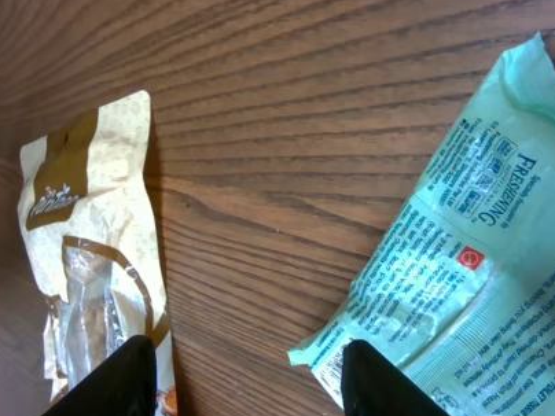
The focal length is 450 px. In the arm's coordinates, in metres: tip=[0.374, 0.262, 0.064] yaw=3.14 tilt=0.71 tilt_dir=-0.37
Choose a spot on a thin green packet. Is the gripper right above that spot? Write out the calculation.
Thin green packet: at (521, 301)
Spot straight below the gripper: (359, 289)
Offset right in the image ≈ 0.042 m
Offset up in the image ≈ 0.010 m (as if seen from straight overhead; perspective puts the point's pixel below the landing spot)
Image right, in the arm's axes = (cos(yaw), sin(yaw)) = (cos(3.14), sin(3.14)) = (-1.000, 0.002)
Image up, in the arm's axes = (-sin(yaw), cos(yaw)) = (-0.002, -1.000)
Move = offset right * image right + offset up * image up = 0.042 * (-1.000, 0.002) + 0.010 * (-0.002, -1.000) = (-0.042, -0.010) m
New position = tip + move = (0.374, 0.262) + (-0.042, -0.010) = (0.332, 0.252) m
Length of the move = sqrt((-0.042)^2 + (-0.010)^2) = 0.043 m
Lined up (within 0.02 m)? 0.043 >= 0.02, so no
